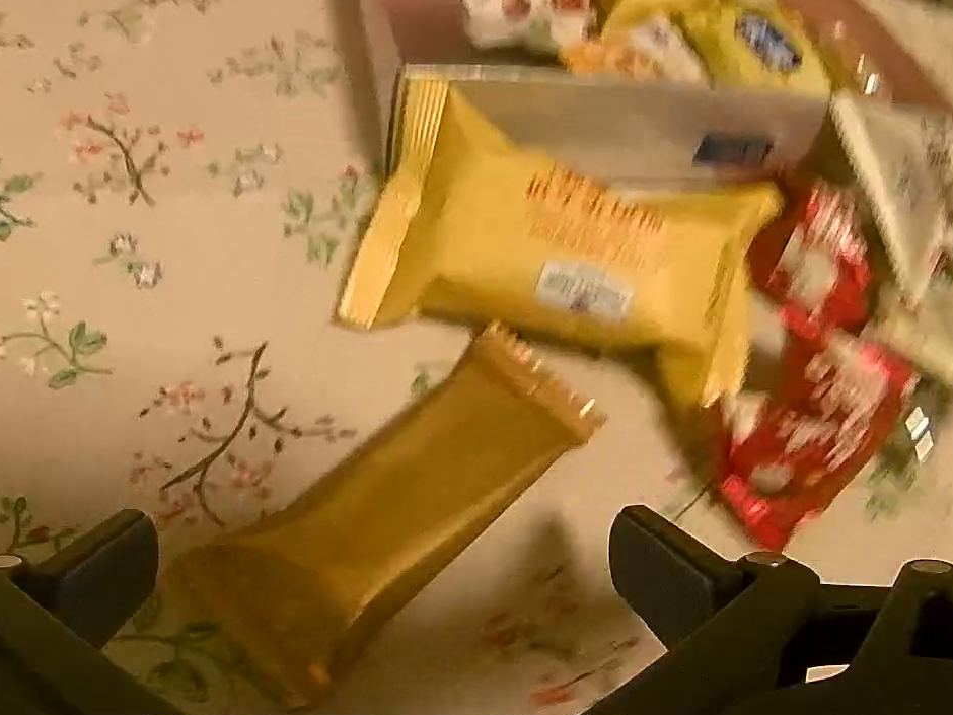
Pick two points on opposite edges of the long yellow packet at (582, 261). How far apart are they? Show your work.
Real size ≈ 9.9 cm
Opposite edges: (380, 197), (725, 306)
Size in pixels = √((725 − 380)² + (306 − 197)²) = 362 px
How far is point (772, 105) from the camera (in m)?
0.23
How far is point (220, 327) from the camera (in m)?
0.21
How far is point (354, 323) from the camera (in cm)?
21.0
